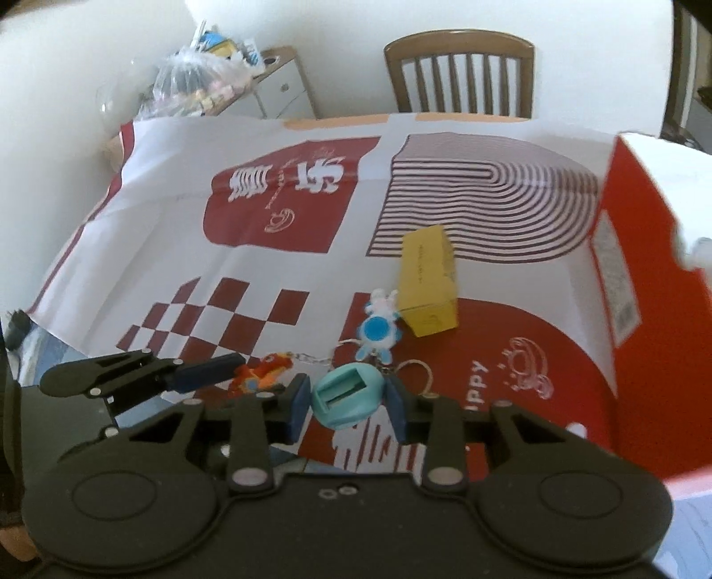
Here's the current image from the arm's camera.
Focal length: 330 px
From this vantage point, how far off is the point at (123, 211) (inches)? The point at (123, 211) sits about 20.0 in away.
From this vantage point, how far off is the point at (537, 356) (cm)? Looks like 19.2 cm.
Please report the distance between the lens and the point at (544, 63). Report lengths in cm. That's 67.7 cm.
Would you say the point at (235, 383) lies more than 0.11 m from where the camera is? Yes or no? yes
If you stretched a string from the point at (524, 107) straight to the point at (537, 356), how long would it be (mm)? I'd say 990 mm.
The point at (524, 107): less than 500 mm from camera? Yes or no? no
